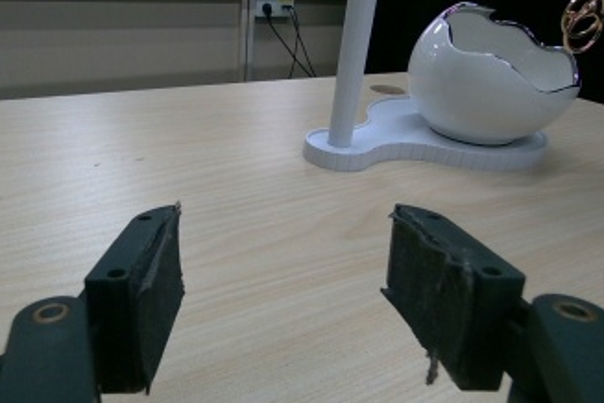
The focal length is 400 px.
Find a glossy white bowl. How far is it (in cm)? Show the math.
Location: (495, 84)
Opposite edges: (418, 45), (552, 119)
Size in pixels = sqrt((552 - 418)**2 + (119 - 45)**2) = 153 px
True size ~ 12.2 cm
Depth = focal length * true size / size in pixels = 400 * 12.2 / 153 = 31.9 cm
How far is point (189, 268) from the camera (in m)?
0.211
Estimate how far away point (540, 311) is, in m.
0.063
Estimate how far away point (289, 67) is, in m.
1.804
